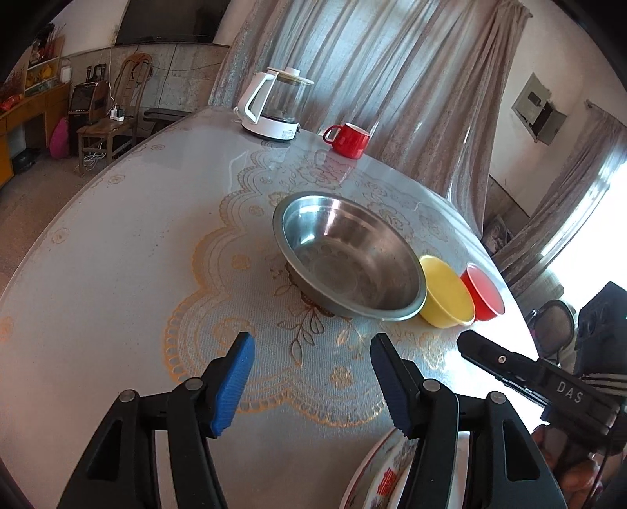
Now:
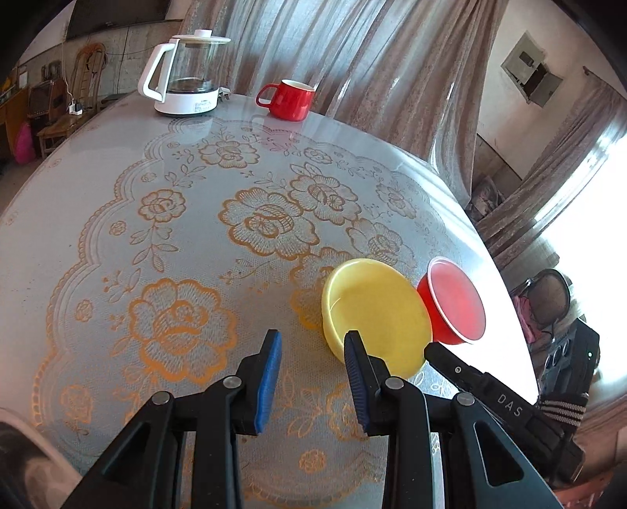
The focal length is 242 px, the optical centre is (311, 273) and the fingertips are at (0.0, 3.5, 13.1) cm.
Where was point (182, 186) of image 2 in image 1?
[296, 193]
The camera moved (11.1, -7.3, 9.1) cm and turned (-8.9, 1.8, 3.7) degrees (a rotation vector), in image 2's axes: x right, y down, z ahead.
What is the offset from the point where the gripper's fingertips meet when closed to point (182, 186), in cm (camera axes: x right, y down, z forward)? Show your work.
In image 1: (296, 193)
Lens distortion: too large to triangulate
Estimated depth ~ 24.5 cm
Right of the camera ~ -15.4 cm
Down from the camera ~ -10.5 cm
From the fingertips = (right, down, depth) - fingertips = (-15.4, -10.5, 24.5) - (0.0, 3.5, 13.1) = (-15.4, -14.0, 11.4) cm
Between the fingers? no
